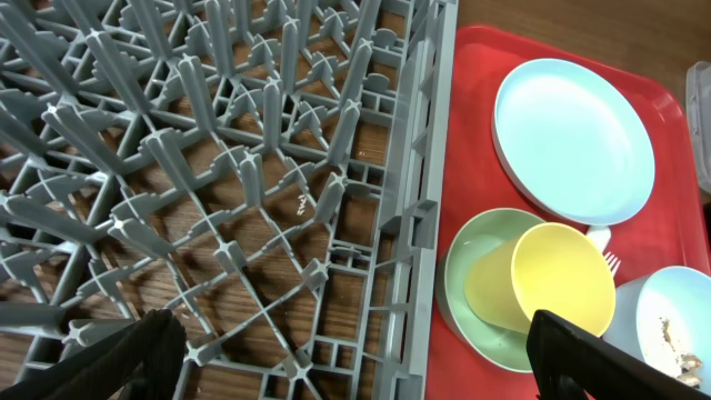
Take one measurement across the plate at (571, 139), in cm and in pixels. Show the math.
Actual span ~ 17.8 cm
Opposite edges: (495, 103), (652, 182)
Span in the image = sqrt((652 - 495)**2 + (182 - 103)**2) = 176 px
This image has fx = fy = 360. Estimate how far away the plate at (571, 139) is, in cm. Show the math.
Depth = focal length * actual span / span in the image = 360 * 17.8 / 176 = 36.4 cm
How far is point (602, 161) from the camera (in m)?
0.379
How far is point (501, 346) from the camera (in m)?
0.286
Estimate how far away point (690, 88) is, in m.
0.446
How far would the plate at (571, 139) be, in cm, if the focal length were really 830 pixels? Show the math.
Depth = focal length * actual span / span in the image = 830 * 17.8 / 176 = 83.9 cm
